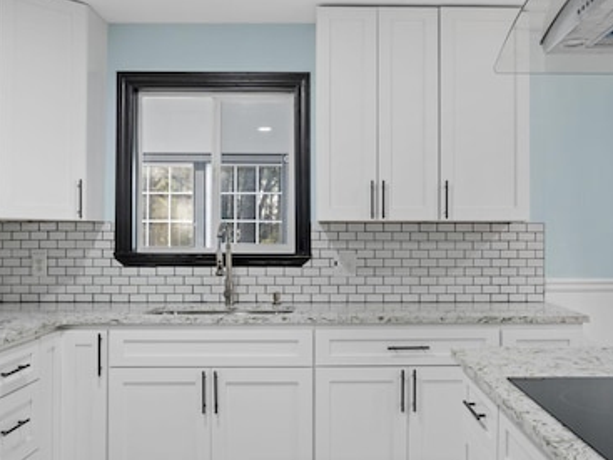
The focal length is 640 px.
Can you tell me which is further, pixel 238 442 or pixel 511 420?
pixel 238 442

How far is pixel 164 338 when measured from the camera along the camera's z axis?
297 cm

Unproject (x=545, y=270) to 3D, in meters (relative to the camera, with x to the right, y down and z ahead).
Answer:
(1.32, 0.22, 3.43)

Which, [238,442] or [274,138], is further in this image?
[274,138]

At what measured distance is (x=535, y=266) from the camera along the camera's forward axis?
3432 mm

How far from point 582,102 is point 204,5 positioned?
2.08 metres

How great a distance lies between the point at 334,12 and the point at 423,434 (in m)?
2.09

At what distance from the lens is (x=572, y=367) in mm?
1734

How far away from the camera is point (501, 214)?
3.16 m

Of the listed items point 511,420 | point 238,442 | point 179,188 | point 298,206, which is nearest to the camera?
point 511,420

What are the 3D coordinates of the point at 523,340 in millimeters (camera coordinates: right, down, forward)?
(1026, 521, 2937)

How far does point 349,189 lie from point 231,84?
939 mm

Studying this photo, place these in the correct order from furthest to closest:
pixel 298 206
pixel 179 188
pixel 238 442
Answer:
pixel 179 188 → pixel 298 206 → pixel 238 442

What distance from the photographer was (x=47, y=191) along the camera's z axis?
3197 mm

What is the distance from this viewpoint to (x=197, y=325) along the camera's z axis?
9.71ft

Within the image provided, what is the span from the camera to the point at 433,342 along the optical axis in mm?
2936

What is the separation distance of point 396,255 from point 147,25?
1855mm

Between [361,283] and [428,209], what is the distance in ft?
1.90

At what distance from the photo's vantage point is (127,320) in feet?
9.75

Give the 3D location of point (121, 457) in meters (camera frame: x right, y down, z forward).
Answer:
(-0.85, 1.05, 2.97)

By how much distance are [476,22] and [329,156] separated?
1.00m

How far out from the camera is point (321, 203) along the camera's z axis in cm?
318

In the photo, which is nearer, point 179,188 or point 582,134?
point 582,134
